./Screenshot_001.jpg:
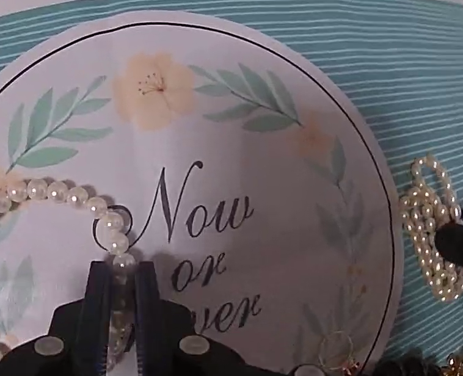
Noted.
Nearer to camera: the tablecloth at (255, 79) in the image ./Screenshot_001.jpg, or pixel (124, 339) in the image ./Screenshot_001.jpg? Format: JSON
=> {"estimate": "pixel (124, 339) in the image ./Screenshot_001.jpg"}
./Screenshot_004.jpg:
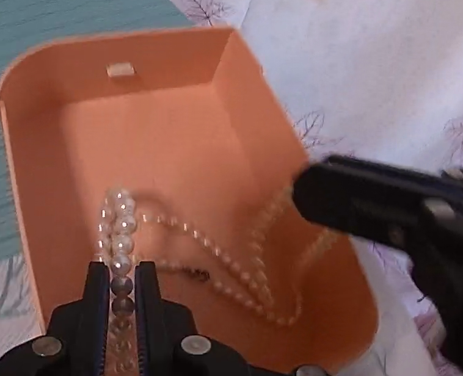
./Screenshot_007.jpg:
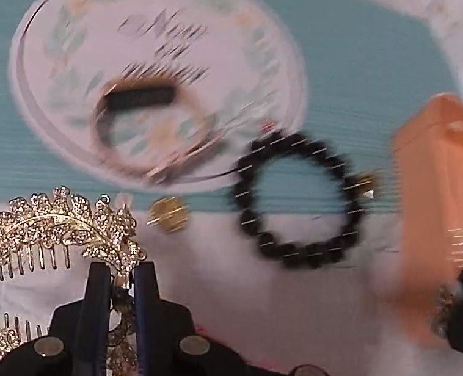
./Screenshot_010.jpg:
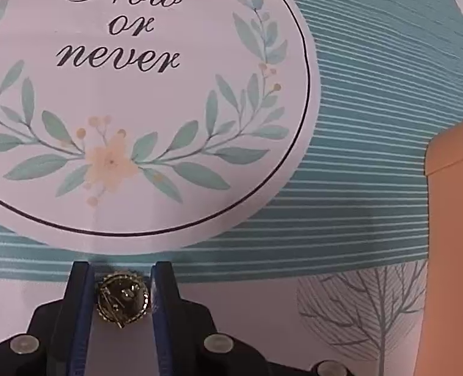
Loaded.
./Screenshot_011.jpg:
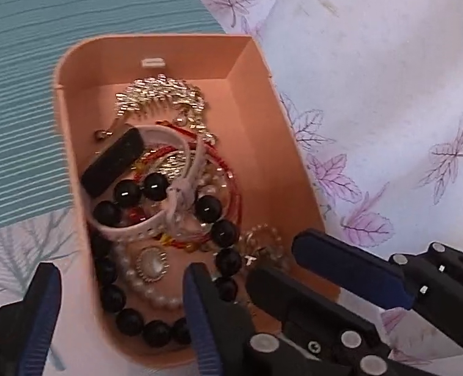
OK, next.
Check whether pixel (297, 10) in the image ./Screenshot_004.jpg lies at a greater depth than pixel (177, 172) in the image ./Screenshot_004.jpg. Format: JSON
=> {"estimate": true}
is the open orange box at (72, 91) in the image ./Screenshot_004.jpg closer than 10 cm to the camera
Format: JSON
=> {"estimate": false}
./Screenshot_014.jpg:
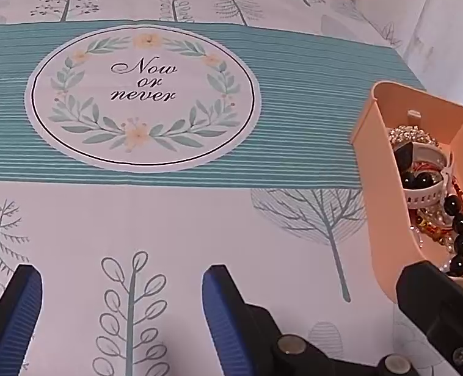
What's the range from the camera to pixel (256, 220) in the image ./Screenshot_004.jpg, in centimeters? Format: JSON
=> {"estimate_cm": 20.1}
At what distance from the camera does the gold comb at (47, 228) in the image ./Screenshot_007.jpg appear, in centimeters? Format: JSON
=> {"estimate_cm": 12.1}
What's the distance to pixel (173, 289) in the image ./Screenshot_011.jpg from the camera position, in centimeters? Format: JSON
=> {"estimate_cm": 20.3}
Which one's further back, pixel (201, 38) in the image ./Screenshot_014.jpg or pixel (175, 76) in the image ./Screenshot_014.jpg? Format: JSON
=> {"estimate": "pixel (201, 38) in the image ./Screenshot_014.jpg"}
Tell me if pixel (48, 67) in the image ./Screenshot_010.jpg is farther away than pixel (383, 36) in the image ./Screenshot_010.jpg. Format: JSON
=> {"estimate": false}
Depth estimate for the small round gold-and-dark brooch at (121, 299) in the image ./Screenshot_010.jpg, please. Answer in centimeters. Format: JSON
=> {"estimate_cm": 12.3}
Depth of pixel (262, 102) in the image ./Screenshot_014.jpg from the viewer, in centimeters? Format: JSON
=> {"estimate_cm": 32.0}
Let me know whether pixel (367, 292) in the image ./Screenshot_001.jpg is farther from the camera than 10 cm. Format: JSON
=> {"estimate": true}
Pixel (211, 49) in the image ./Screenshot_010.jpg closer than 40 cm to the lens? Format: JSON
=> {"estimate": true}
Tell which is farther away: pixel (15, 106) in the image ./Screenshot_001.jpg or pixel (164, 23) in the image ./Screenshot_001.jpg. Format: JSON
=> {"estimate": "pixel (164, 23) in the image ./Screenshot_001.jpg"}
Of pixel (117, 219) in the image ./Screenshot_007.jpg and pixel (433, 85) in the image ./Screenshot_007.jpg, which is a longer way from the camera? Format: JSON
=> {"estimate": "pixel (433, 85) in the image ./Screenshot_007.jpg"}
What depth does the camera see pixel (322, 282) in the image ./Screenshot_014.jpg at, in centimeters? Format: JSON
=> {"estimate_cm": 22.5}
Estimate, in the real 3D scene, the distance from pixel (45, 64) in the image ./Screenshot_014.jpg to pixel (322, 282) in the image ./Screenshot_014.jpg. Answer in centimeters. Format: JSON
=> {"estimate_cm": 29.6}
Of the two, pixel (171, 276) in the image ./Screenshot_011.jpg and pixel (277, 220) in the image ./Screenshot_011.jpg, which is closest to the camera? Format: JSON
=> {"estimate": "pixel (171, 276) in the image ./Screenshot_011.jpg"}
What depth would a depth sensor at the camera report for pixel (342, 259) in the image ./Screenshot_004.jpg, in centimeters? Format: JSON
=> {"estimate_cm": 16.4}
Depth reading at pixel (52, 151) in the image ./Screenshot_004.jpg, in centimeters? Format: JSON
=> {"estimate_cm": 17.5}
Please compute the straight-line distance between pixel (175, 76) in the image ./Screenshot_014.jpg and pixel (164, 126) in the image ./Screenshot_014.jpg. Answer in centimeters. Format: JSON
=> {"estimate_cm": 6.5}
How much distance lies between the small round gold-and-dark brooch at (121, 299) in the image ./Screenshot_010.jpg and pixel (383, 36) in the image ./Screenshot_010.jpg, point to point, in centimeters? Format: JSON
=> {"estimate_cm": 22.2}
